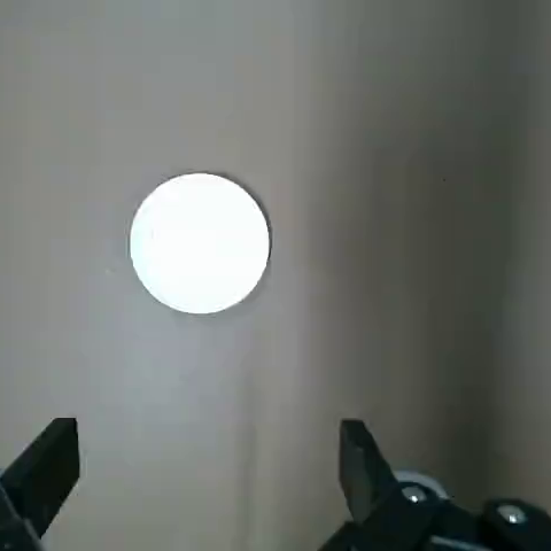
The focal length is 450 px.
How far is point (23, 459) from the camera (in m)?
0.110
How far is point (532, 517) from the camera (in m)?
0.087
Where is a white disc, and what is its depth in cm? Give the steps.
Location: (200, 235)
Edge pixels: (130, 243), (269, 243)
Apparent size = 269 - 130 = 139 px
Physical size ≈ 18.8 cm
Distance from the camera = focal length · physical size / apparent size = 450 · 18.8 / 139 = 60.9 cm
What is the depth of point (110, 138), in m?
0.599
